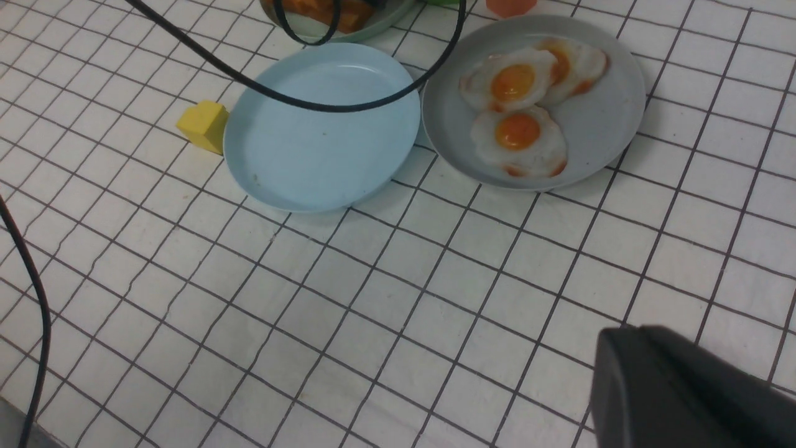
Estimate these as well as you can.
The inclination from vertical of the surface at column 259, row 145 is 86 deg.
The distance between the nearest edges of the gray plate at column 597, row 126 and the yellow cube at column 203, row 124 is 19 centimetres.
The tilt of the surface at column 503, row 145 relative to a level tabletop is 10 deg.
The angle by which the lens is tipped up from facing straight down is 29 deg.
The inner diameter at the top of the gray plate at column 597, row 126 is 17 centimetres.
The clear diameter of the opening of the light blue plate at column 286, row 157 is 17 centimetres.
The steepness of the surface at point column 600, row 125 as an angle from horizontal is 1 deg.
